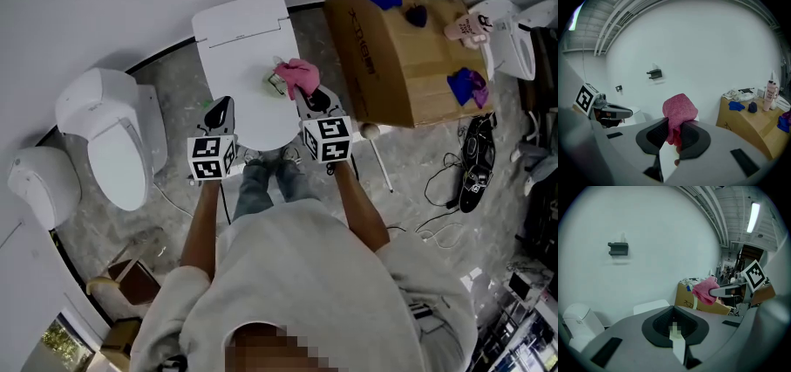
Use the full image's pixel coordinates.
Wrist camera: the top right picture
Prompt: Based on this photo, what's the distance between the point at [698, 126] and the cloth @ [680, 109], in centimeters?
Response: 4.2 cm

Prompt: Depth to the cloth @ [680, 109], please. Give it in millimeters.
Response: 97 mm

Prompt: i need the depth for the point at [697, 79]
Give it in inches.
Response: 22.8 in

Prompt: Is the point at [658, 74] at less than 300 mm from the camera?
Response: No

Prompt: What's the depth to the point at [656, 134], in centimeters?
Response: 6.4 cm

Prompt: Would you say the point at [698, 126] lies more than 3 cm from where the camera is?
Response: Yes

